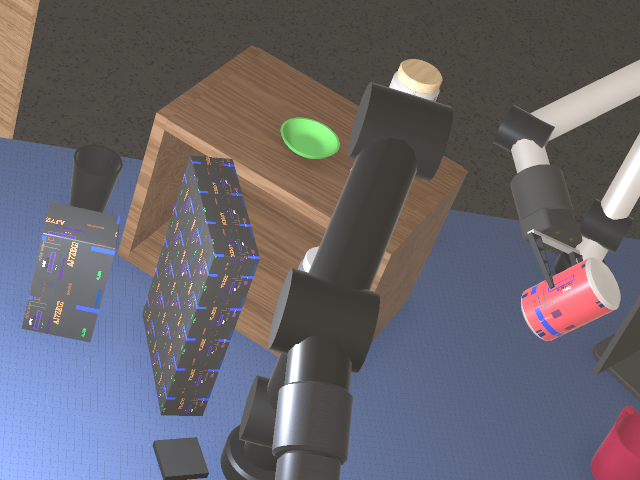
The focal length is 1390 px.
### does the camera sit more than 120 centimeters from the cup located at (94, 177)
Yes.

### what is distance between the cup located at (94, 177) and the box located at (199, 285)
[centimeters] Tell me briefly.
Roughly 35 centimeters.

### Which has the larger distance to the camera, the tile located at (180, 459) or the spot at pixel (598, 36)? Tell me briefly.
Farther: the spot at pixel (598, 36)

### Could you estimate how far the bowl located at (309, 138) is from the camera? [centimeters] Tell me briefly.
Close to 182 centimeters.

